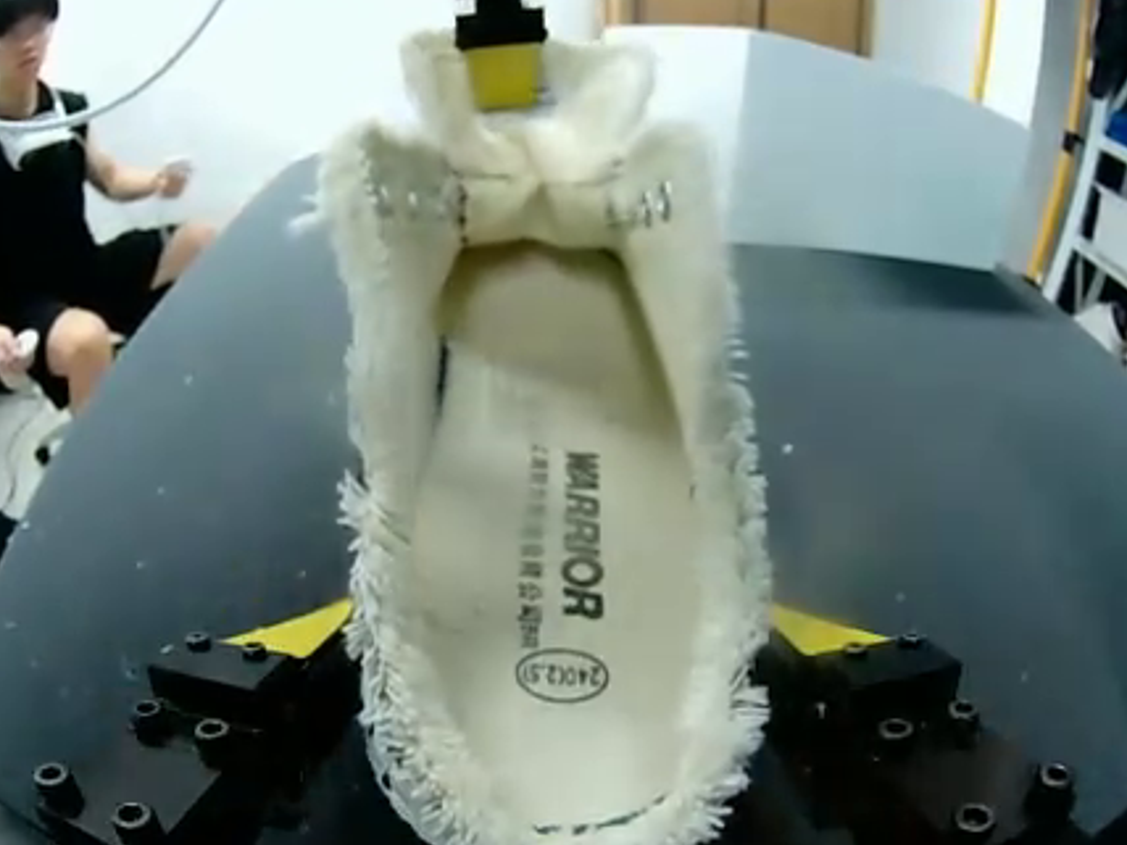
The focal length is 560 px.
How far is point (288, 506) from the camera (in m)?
0.155
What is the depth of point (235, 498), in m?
0.155
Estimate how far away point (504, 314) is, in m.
0.165
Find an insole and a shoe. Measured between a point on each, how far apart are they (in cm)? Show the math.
Insole: at (554, 554), depth ≈ 11.8 cm
Shoe: at (554, 496), depth ≈ 12.9 cm
Gap in the image plane ≈ 1.1 cm
Depth gap = 12.9 - 11.8 = 1.1 cm
Total distance = √(gap in the image plane² + depth gap²) = √(1.1² + 1.1²) = 1.6 cm
